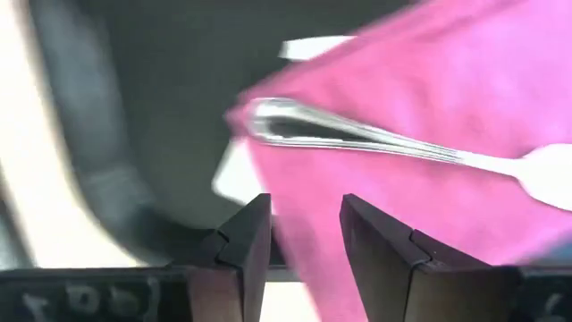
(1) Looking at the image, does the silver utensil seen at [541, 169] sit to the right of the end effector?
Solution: Yes
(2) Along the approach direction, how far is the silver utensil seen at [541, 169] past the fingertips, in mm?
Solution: About 20 millimetres
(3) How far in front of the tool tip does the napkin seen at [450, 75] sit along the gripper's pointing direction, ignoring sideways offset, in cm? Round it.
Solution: About 3 centimetres
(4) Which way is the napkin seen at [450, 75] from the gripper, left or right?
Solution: Right
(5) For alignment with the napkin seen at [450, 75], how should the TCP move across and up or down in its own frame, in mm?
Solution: Right 61 millimetres and up 46 millimetres
